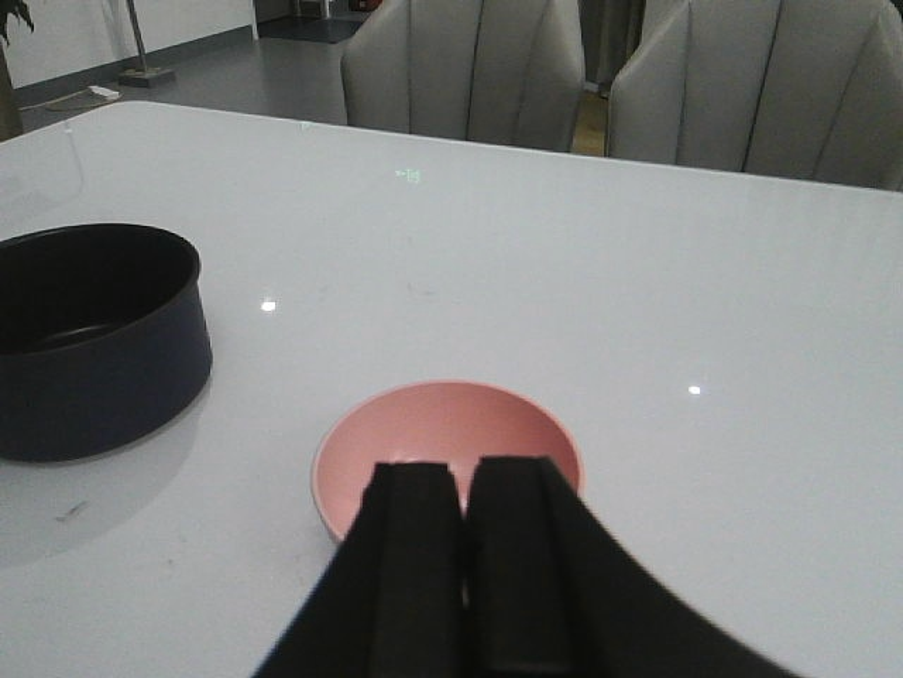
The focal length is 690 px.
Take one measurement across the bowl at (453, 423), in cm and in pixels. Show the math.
Actual size ≈ 13.3 cm
Edges: (312, 475), (559, 424)
Apparent size = √((559 − 312)² + (475 − 424)²) = 252 px
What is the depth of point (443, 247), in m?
0.68
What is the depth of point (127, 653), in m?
0.33
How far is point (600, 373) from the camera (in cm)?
50.7
